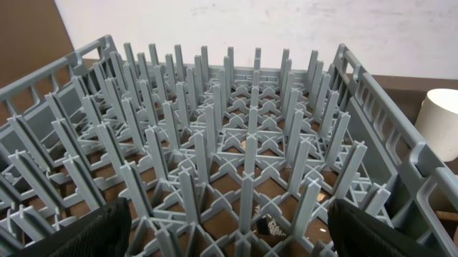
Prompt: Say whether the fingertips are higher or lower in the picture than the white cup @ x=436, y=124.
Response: Lower

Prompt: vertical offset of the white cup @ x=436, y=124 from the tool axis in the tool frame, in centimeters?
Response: Down 5cm

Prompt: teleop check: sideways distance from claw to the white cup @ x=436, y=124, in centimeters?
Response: Right 26cm

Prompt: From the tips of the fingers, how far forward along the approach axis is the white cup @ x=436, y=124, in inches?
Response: 8in

